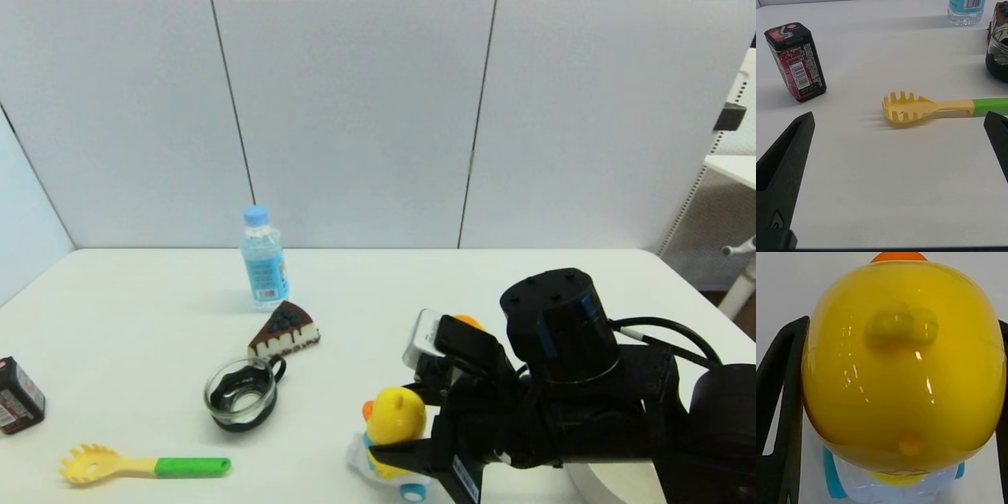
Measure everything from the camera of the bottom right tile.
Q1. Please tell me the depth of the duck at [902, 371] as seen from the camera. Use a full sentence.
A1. Judging by eye, the duck at [902, 371] is 3.7 inches from the camera.

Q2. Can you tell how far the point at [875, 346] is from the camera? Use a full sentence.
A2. The camera is separated from the point at [875, 346] by 3.7 inches.

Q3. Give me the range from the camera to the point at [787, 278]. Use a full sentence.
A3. The camera is separated from the point at [787, 278] by 8.6 inches.

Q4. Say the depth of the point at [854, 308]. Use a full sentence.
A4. The estimated depth of the point at [854, 308] from the camera is 3.9 inches.

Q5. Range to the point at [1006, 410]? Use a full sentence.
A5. The point at [1006, 410] is at a depth of 4.4 inches.

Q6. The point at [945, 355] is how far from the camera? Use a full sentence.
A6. The camera is separated from the point at [945, 355] by 3.7 inches.

